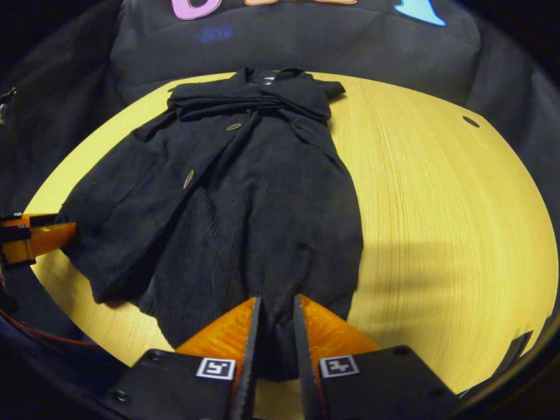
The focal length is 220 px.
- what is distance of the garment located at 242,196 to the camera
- 7.4 inches.
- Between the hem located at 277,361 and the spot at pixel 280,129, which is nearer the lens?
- The hem located at 277,361.
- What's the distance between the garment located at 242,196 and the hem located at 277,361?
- 5.8 inches.
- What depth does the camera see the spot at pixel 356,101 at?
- 13.6 inches.
